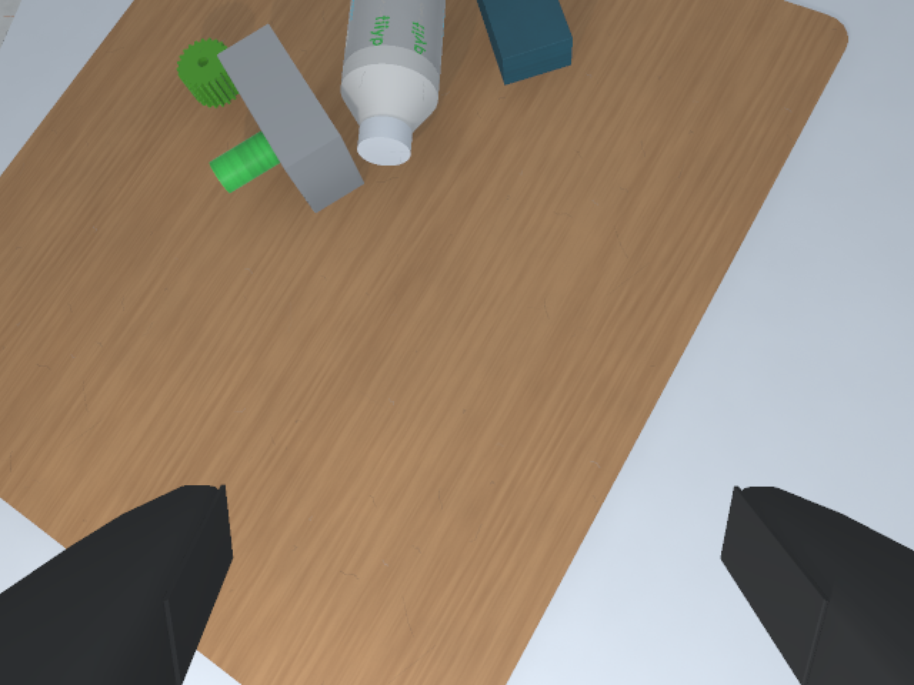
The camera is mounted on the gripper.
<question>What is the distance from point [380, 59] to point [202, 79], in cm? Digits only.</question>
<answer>12.9</answer>
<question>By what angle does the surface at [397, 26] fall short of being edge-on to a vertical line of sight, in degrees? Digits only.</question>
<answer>73</answer>
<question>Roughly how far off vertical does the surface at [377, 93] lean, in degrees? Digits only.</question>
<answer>57</answer>
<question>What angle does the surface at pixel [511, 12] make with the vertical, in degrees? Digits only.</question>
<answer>90</answer>
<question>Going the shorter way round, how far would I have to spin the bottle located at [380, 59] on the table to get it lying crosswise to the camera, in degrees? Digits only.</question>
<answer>87</answer>
